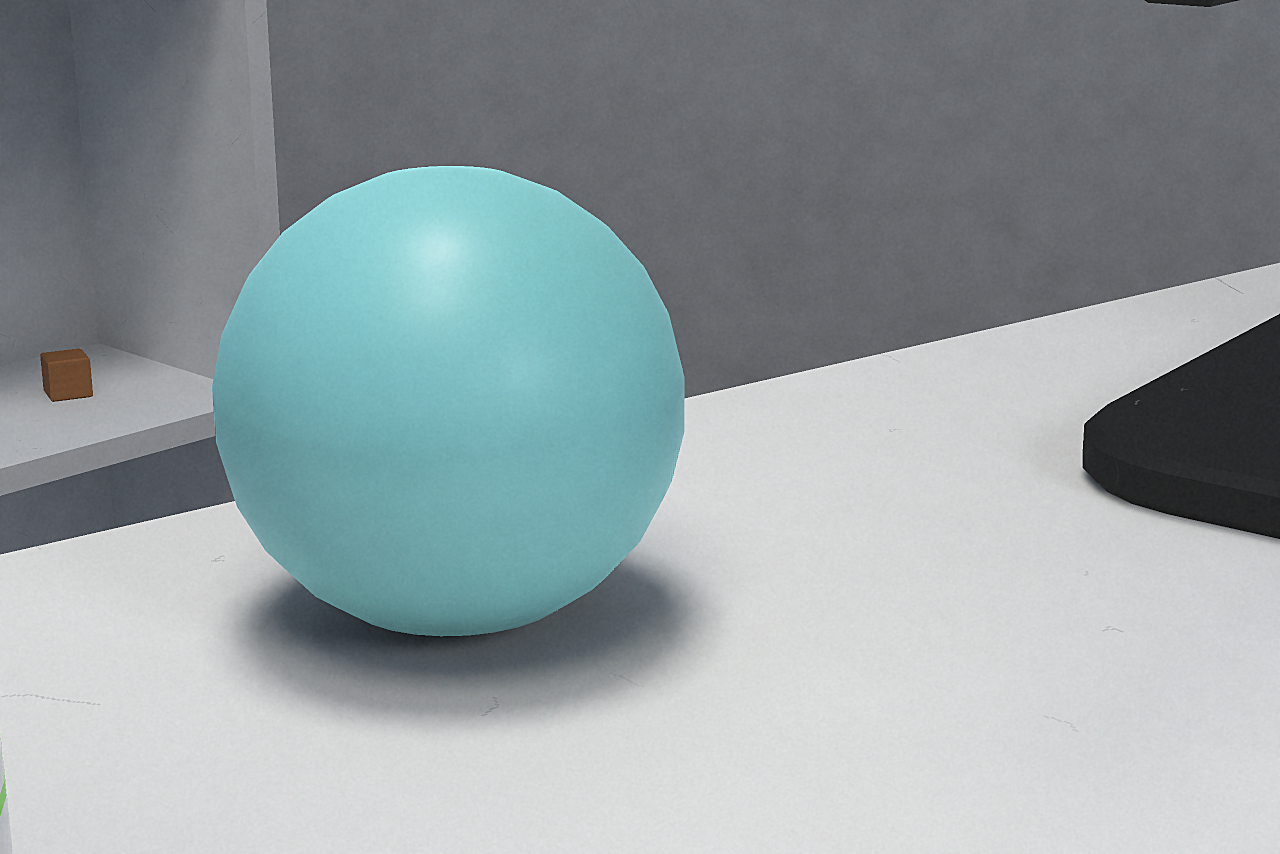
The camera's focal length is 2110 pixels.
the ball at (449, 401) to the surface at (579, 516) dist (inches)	1.0
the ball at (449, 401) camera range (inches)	11.1
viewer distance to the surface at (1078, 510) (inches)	14.6
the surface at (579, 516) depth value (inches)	11.5
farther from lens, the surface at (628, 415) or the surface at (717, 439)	surface at (717, 439)
